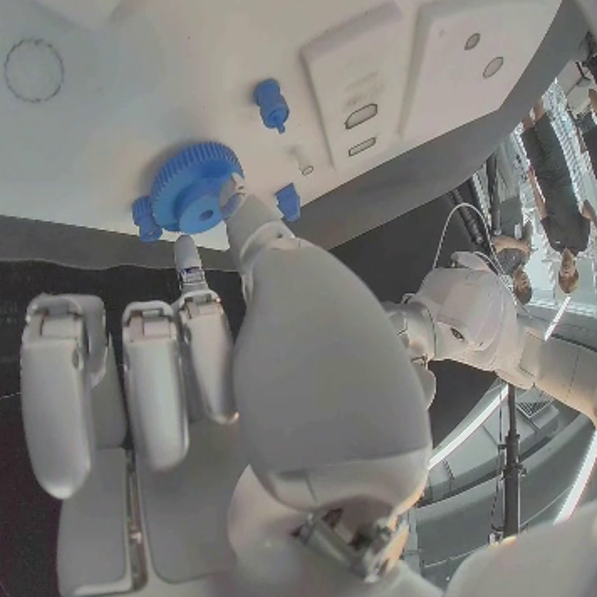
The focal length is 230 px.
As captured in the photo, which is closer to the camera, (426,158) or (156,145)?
(156,145)

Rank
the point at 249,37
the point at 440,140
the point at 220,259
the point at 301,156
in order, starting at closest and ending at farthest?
the point at 249,37
the point at 301,156
the point at 440,140
the point at 220,259

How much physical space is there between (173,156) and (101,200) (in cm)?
5.5

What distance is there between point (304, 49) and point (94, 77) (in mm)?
90

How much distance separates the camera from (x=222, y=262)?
33.3 centimetres

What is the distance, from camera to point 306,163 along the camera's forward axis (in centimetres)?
14.9

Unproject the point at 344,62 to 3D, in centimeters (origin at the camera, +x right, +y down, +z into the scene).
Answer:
(2.8, -9.1, 8.8)

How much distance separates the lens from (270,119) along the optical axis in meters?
0.094

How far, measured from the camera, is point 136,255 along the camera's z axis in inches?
7.38

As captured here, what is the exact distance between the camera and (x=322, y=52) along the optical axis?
0.080m

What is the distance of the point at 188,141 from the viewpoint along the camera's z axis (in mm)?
101

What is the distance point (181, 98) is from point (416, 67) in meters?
0.135

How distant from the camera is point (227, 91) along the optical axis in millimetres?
84

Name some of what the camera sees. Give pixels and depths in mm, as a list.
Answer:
- gear [192, 186]: 109 mm

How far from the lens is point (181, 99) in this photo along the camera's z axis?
2.98 inches

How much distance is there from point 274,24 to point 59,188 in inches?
5.08

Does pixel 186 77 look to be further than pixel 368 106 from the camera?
No

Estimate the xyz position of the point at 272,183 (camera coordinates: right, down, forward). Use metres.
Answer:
(-0.021, -0.080, 0.185)
